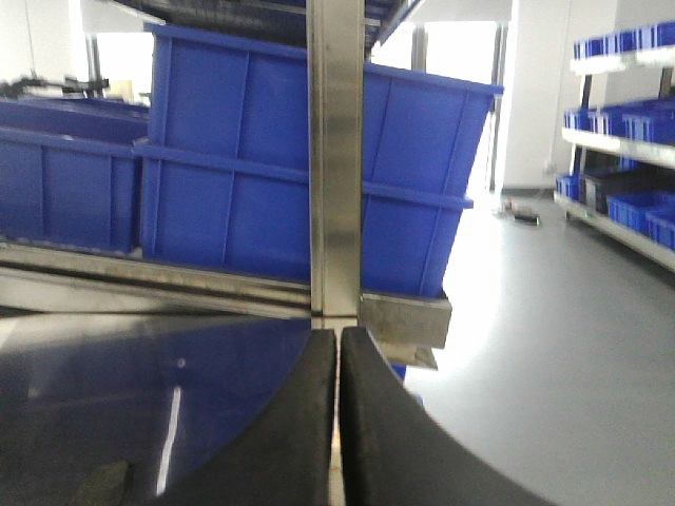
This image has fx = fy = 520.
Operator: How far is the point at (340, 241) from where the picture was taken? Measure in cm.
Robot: 64.4 centimeters
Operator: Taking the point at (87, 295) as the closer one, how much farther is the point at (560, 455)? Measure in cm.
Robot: 109.6 centimeters
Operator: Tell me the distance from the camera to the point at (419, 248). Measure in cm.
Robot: 75.0 centimeters
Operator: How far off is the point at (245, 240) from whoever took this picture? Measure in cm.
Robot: 74.7 centimeters
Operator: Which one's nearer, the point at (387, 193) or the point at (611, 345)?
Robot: the point at (387, 193)
